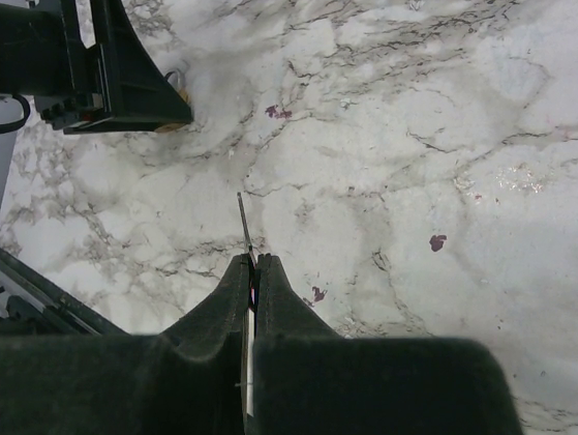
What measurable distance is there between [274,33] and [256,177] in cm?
11.1

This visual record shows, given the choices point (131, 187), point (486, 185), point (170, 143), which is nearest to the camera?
point (486, 185)

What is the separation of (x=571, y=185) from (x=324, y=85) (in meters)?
0.154

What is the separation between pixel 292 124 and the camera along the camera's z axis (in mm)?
283

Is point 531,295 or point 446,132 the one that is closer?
point 531,295

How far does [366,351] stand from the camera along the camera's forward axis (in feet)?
0.109

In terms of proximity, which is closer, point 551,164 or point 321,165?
point 551,164

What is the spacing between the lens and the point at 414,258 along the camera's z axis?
0.221 m

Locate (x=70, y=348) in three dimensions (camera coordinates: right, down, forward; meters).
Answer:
(-0.018, 0.011, 0.033)

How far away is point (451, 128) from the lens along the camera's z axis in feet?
0.714

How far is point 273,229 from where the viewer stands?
28.1cm

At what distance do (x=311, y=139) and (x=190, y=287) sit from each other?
0.501 ft

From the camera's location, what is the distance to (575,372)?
174 millimetres

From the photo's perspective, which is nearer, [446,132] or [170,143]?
[446,132]

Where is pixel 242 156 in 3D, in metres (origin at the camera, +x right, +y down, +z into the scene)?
(-0.036, -0.046, 0.308)

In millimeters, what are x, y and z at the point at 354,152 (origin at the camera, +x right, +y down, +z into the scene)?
(40, -40, 251)

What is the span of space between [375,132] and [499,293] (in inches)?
4.38

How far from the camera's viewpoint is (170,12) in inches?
15.51

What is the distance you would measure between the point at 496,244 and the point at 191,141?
0.819 feet

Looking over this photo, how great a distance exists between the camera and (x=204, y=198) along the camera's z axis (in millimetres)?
328

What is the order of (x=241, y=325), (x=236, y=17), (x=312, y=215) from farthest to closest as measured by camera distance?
(x=236, y=17) > (x=312, y=215) > (x=241, y=325)

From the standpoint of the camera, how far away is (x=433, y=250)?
215mm

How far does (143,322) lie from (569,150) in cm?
33.2
